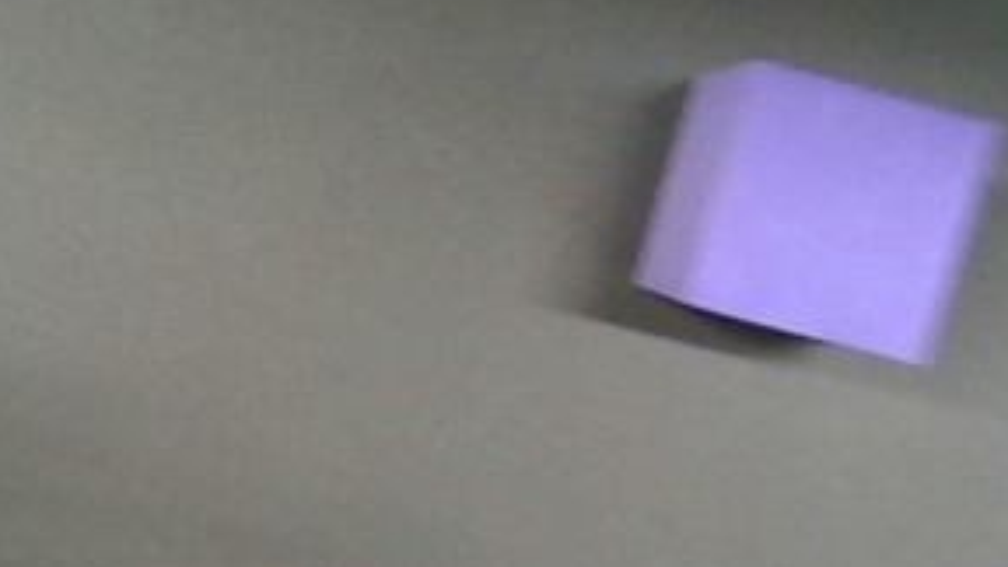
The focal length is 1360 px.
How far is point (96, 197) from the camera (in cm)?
38.2
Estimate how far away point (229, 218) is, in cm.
38.3
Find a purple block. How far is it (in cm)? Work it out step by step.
Position in the image: (820, 201)
Edges: (671, 168), (965, 248)
Span in pixels = √((965 - 671)² + (248 - 168)²) = 305 px
True span ≈ 7.7 cm
Depth = focal length · true span / span in pixels = 1360 · 7.7 / 305 = 34.3 cm
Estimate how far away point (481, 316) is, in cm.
38.9
